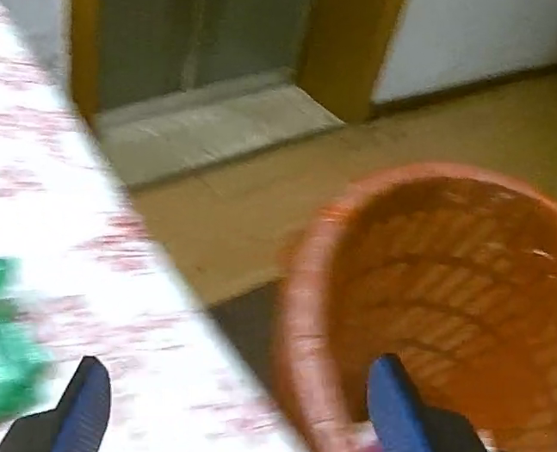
* **the spot at pixel (190, 44) distance to camera:** 150.2 cm
* **range to the spot at pixel (402, 306):** 41.5 cm
* **table (x, y):** (4, 89)
